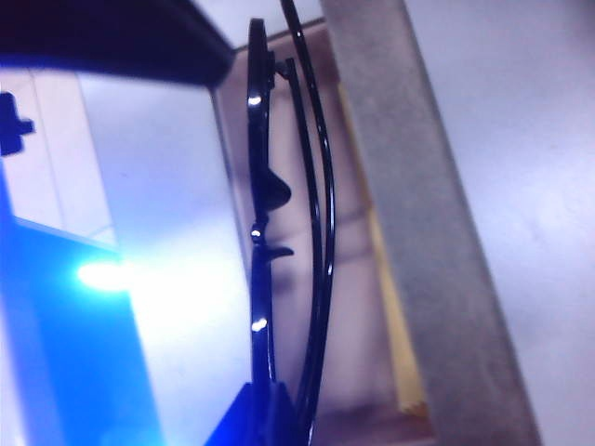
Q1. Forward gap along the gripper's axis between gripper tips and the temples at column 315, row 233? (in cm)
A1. 7.5cm

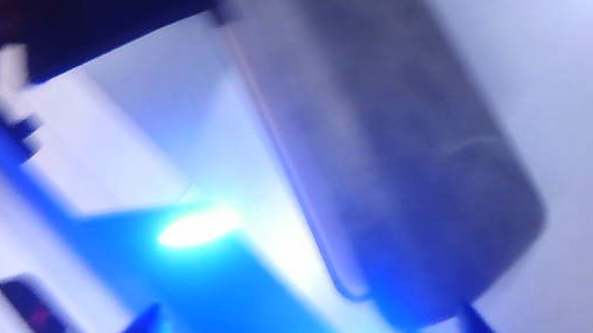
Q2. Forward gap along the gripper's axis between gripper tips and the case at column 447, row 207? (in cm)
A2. 6.1cm

